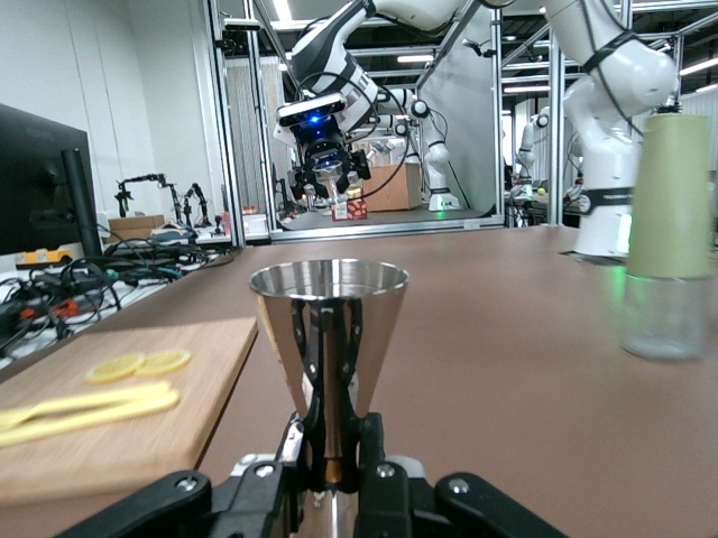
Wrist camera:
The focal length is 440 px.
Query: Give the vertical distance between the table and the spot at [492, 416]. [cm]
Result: It's 0.0 cm up.
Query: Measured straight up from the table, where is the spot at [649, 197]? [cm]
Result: Its height is 16.0 cm.
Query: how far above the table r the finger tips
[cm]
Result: The drop is 9.5 cm.
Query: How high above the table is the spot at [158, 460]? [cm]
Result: It's 1.6 cm up.
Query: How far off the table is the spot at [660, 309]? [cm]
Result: It's 5.2 cm up.
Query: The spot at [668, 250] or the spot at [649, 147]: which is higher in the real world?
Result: It's the spot at [649, 147].
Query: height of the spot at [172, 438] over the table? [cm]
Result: Its height is 1.8 cm.
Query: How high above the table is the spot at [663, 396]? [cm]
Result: Its height is 0.0 cm.
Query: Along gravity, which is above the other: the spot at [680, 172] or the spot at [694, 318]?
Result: It's the spot at [680, 172].
